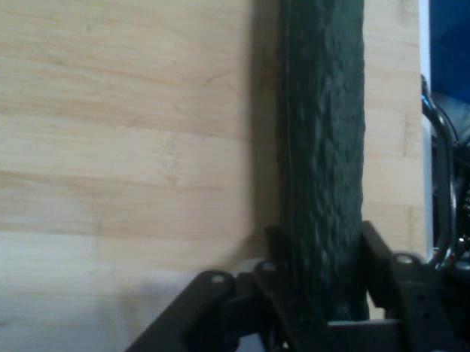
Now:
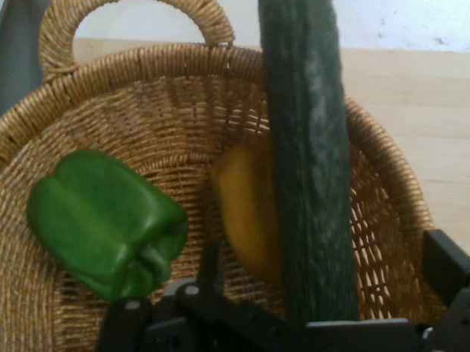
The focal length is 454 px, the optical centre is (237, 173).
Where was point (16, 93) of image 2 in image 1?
out of view
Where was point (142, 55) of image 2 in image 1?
out of view
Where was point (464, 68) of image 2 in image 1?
out of view
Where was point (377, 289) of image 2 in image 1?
out of view
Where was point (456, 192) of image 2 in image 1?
out of view
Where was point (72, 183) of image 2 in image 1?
out of view
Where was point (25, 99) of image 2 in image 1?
out of view
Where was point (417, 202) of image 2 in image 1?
out of view
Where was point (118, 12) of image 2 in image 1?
out of view
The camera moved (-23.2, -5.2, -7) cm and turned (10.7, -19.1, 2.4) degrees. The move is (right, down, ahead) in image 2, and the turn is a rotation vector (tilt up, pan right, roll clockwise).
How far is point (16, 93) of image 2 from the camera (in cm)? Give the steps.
Same point in image 1: out of view, so can't triangulate
Depth by eye ~ 56.4 cm
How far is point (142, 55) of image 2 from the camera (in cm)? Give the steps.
Same point in image 1: out of view, so can't triangulate
Depth by eye ~ 25.8 cm
